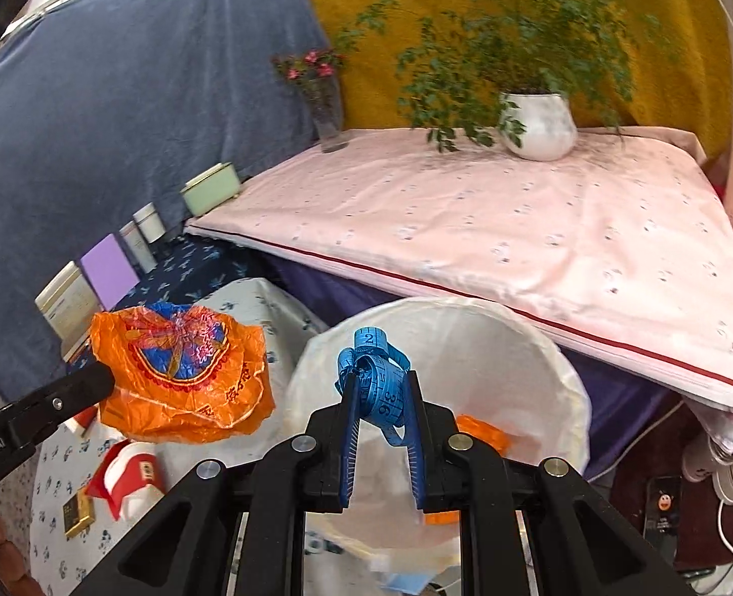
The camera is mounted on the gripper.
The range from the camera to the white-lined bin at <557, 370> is 8 inches.
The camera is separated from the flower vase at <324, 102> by 38 inches.
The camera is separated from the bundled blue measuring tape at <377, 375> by 5 inches.
